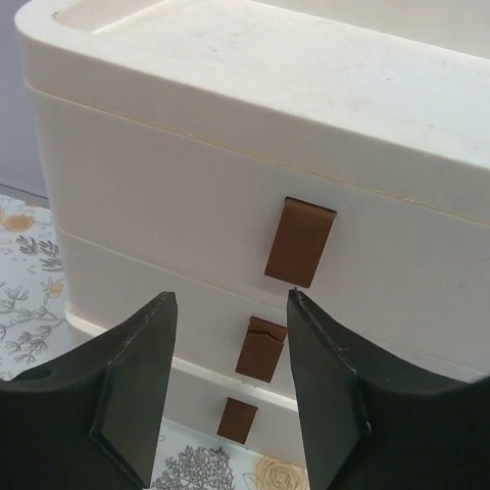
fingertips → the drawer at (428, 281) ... 0.08 metres
